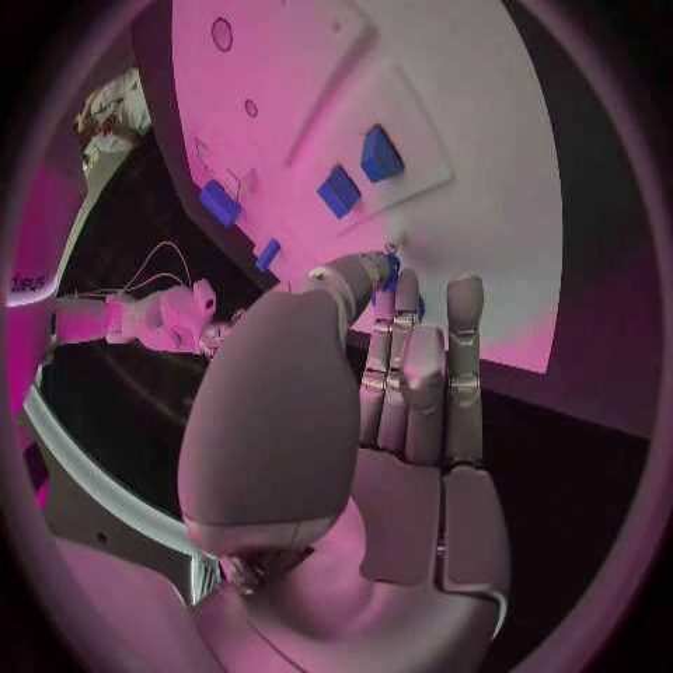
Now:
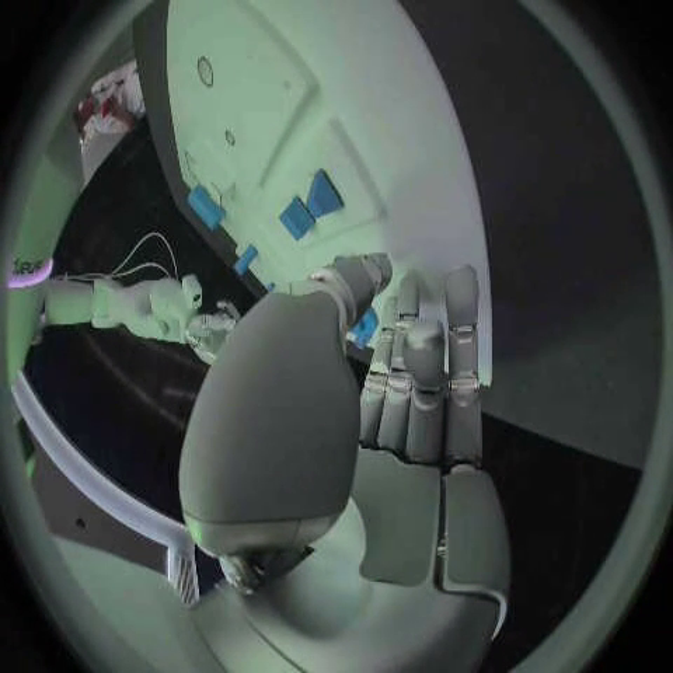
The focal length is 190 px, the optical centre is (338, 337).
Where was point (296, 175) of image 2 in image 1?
[338, 140]
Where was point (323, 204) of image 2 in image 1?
[379, 166]
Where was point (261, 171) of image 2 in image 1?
[290, 143]
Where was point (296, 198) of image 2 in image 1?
[338, 168]
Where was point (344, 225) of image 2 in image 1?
[400, 193]
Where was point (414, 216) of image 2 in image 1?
[486, 180]
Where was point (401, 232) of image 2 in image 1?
[469, 199]
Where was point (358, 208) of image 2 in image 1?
[421, 170]
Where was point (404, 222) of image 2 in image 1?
[474, 187]
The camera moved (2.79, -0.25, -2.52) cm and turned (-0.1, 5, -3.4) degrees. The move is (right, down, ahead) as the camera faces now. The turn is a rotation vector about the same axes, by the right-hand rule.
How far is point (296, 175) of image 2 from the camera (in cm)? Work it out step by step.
Same point in image 1: (338, 140)
Lens distortion: too large to triangulate
Depth by eye ≈ 11.5 cm
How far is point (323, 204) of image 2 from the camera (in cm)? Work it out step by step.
Same point in image 1: (379, 166)
Lens distortion: too large to triangulate
Depth by eye ≈ 10.3 cm
